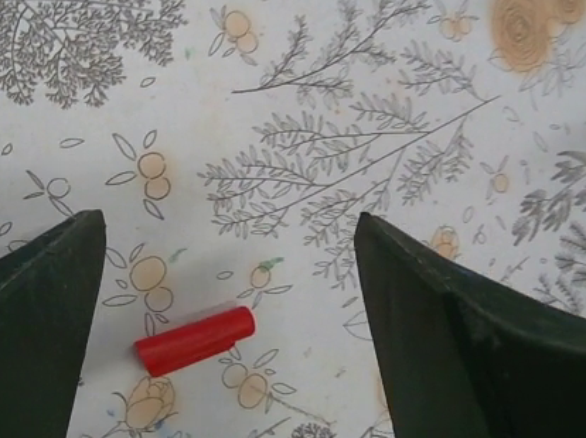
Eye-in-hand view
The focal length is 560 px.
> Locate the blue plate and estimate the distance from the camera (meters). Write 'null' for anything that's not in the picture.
null
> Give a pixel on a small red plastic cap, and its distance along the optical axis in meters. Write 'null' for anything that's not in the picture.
[193, 341], 0.186 meters
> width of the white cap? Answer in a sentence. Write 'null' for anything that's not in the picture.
null
